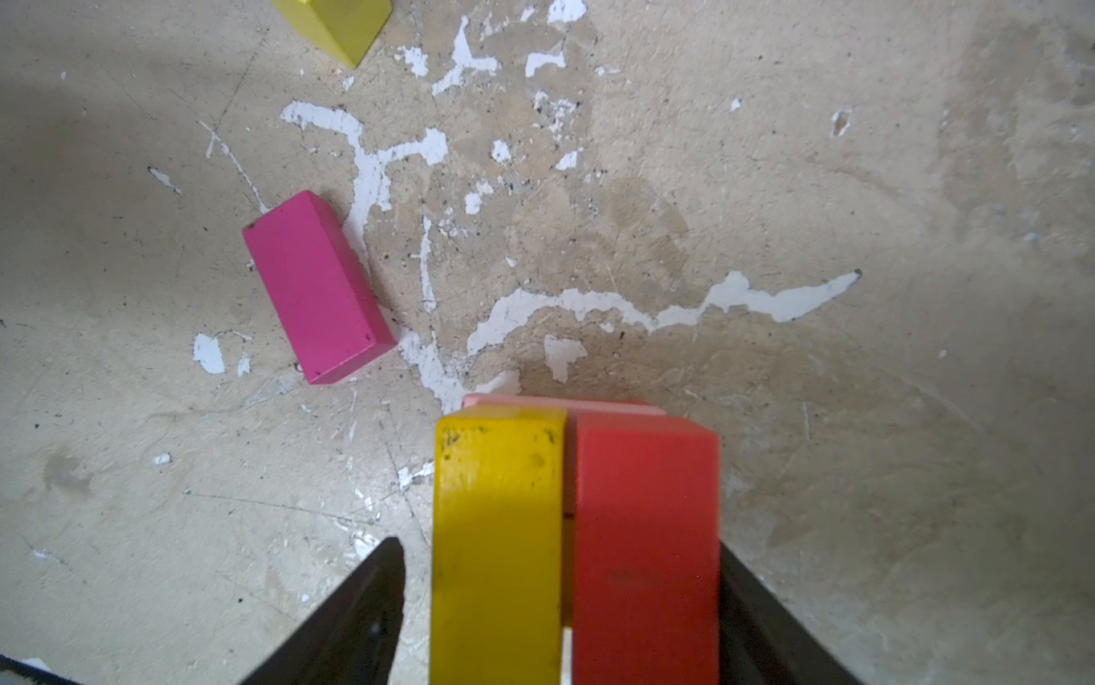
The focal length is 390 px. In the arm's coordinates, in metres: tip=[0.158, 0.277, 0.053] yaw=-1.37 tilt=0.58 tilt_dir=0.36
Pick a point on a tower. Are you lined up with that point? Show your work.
Tower: at (568, 503)
Going straight down, the gripper lands at: (542, 561)
Error right in the picture ≈ 0.008 m
Error up in the picture ≈ 0.017 m
Picture right, in the arm's axes = (cos(yaw), sin(yaw)) = (cos(-1.37), sin(-1.37)) = (0.199, -0.980)
Picture up, in the arm's axes = (-sin(yaw), cos(yaw)) = (0.980, 0.199)
Move = error right × picture right + error up × picture up = 0.008 × (0.199, -0.980) + 0.017 × (0.980, 0.199) = (0.018, -0.004) m
Target = tip + move = (0.158, 0.277) + (0.018, -0.004) = (0.176, 0.273) m
Length of the move = √(0.018² + (-0.004)²) = 0.018 m
Lined up (within 0.02 m)? 0.018 < 0.02, so yes
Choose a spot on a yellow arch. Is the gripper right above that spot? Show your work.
Yellow arch: at (497, 535)
Going straight down, the gripper lands at: (542, 561)
Error right in the picture ≈ -0.008 m
Error up in the picture ≈ 0.011 m
Picture right, in the arm's axes = (cos(yaw), sin(yaw)) = (cos(-1.37), sin(-1.37)) = (0.199, -0.980)
Picture up, in the arm's axes = (-sin(yaw), cos(yaw)) = (0.980, 0.199)
Move = error right × picture right + error up × picture up = -0.008 × (0.199, -0.980) + 0.011 × (0.980, 0.199) = (0.009, 0.010) m
Target = tip + move = (0.158, 0.277) + (0.009, 0.010) = (0.167, 0.287) m
Length of the move = √(0.009² + 0.010²) = 0.013 m
Lined up (within 0.02 m)? 0.013 < 0.02, so yes
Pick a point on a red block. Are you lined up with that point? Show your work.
Red block: at (645, 535)
Going straight down, the gripper lands at: (542, 561)
Error right in the picture ≈ 0.023 m
Error up in the picture ≈ 0.012 m
Picture right, in the arm's axes = (cos(yaw), sin(yaw)) = (cos(-1.37), sin(-1.37)) = (0.199, -0.980)
Picture up, in the arm's axes = (-sin(yaw), cos(yaw)) = (0.980, 0.199)
Move = error right × picture right + error up × picture up = 0.023 × (0.199, -0.980) + 0.012 × (0.980, 0.199) = (0.016, -0.020) m
Target = tip + move = (0.158, 0.277) + (0.016, -0.020) = (0.174, 0.257) m
Length of the move = √(0.016² + (-0.020)²) = 0.026 m
Lined up (within 0.02 m)? 0.026 ≥ 0.02, so no
